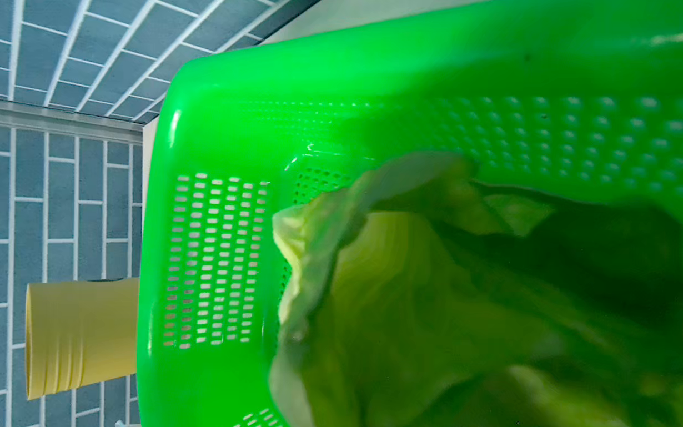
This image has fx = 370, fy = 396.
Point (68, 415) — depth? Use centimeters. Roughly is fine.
64
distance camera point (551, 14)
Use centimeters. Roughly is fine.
8
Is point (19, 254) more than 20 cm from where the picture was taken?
yes
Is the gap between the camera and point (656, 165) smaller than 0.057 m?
no
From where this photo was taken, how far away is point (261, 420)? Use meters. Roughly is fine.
0.29
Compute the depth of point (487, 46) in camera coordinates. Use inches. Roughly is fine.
3
